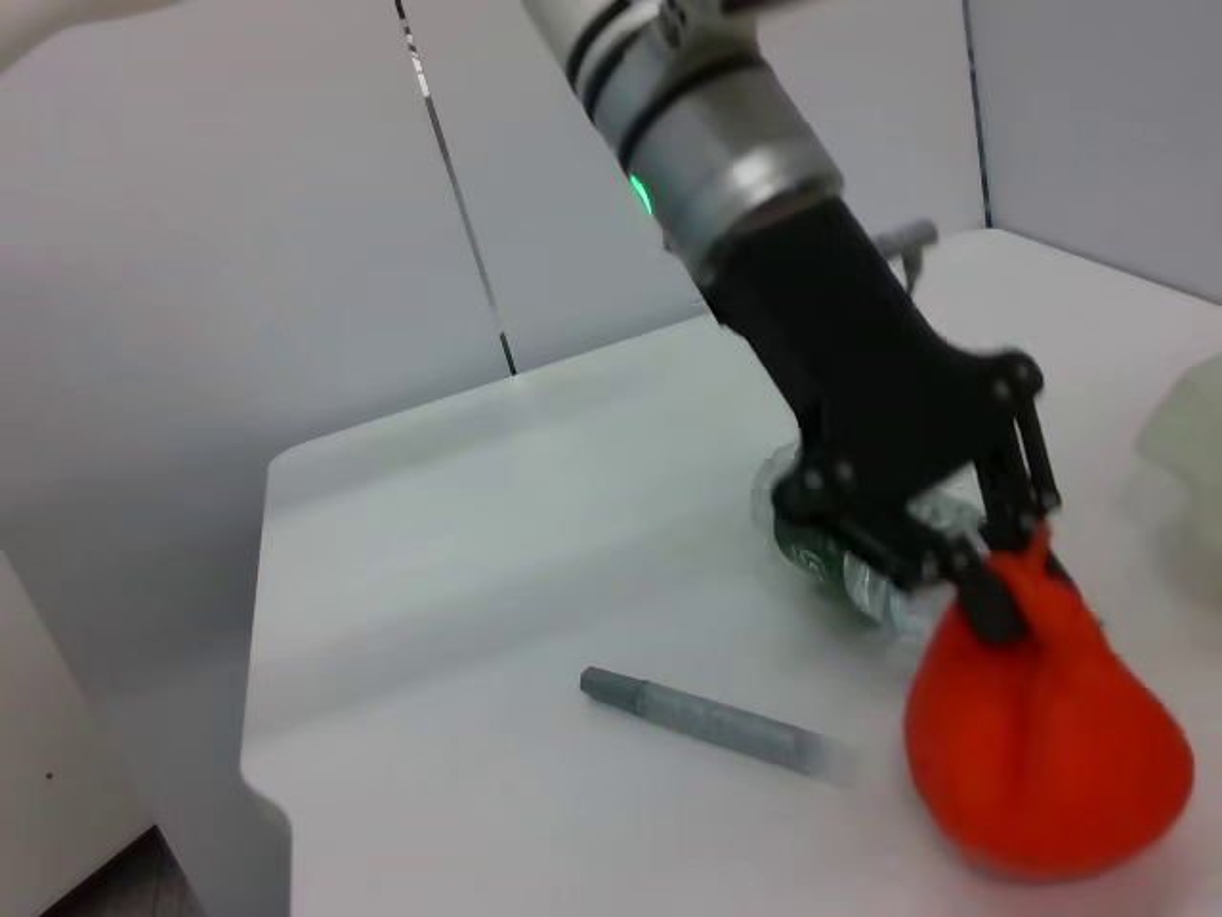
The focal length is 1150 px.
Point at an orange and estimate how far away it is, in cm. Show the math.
Location: (1049, 742)
Endpoints: (923, 799), (1123, 665)
Size in the image = √((1123 − 923)² + (799 − 665)²) = 241 px
Real size ≈ 7.4 cm
Distance from the camera = focal length × real size ÷ size in the image = 1150 × 7.4 ÷ 241 = 35.3 cm
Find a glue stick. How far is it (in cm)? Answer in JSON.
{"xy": [707, 719], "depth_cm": 45.9}
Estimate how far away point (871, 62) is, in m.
0.869
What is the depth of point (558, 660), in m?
0.536
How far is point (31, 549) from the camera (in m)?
0.850
